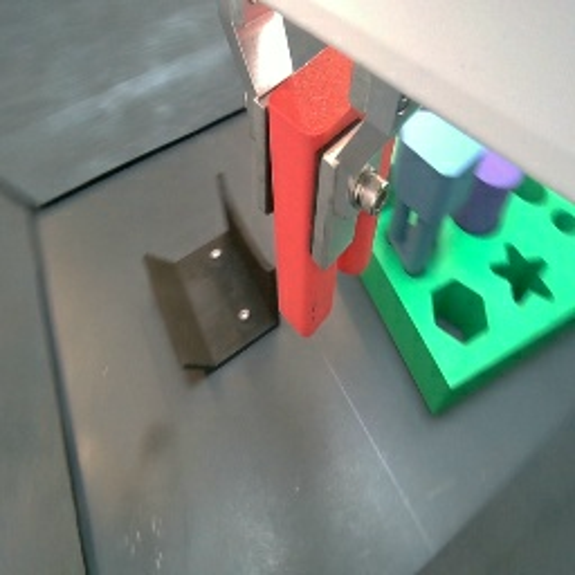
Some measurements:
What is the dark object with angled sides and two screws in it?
A bracket or holder
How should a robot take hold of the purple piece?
Grip it gently by its sides and lift it straight up, keeping clear of the piece beside it.
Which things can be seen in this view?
Red gripper fingers, dark bracket, green board, blue-grey peg, purple peg
Who's farther from the camera here, the fixture @ (218, 302) or pixel (151, 97)?
pixel (151, 97)
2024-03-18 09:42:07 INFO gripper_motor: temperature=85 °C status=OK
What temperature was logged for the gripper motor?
85 °C
Determine the distance from the fixture @ (218, 302) to the board @ (484, 315). In cm, please. Digits only.
27
